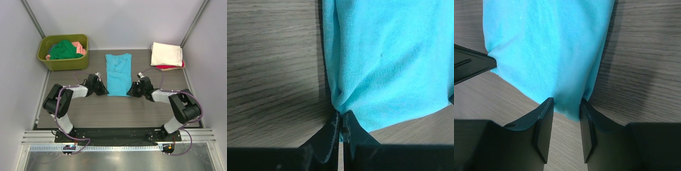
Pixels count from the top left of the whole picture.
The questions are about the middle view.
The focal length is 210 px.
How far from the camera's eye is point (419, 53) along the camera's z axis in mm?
175

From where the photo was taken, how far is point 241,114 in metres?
0.11

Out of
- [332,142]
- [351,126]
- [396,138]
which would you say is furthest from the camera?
[396,138]

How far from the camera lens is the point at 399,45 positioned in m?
0.16

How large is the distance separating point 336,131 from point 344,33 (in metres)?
0.06

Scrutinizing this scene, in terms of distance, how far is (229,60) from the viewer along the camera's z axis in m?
0.10

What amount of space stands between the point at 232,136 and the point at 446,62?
0.20m

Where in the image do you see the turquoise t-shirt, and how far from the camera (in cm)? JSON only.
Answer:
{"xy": [405, 39], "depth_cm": 16.0}

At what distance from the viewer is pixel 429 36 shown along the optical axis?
0.18 metres

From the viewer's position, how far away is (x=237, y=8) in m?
0.09

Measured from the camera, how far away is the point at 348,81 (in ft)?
0.45

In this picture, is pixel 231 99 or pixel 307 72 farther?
pixel 307 72

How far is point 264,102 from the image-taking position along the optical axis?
116 mm

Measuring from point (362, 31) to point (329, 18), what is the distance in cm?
2.5

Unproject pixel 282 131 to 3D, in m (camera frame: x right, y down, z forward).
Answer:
(-0.035, 0.028, 0.129)

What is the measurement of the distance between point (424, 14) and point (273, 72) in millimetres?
128

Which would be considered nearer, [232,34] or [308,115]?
[232,34]

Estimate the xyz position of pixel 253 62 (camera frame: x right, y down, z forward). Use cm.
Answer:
(-4.4, -1.1, 10.5)
